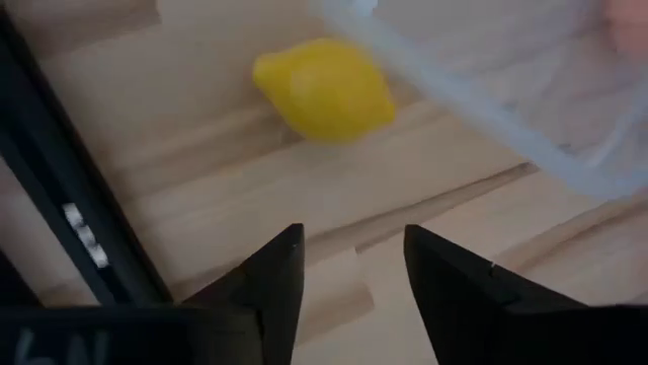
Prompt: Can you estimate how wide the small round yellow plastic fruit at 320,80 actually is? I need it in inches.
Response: About 1.8 inches

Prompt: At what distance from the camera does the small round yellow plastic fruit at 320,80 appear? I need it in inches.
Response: About 5.1 inches

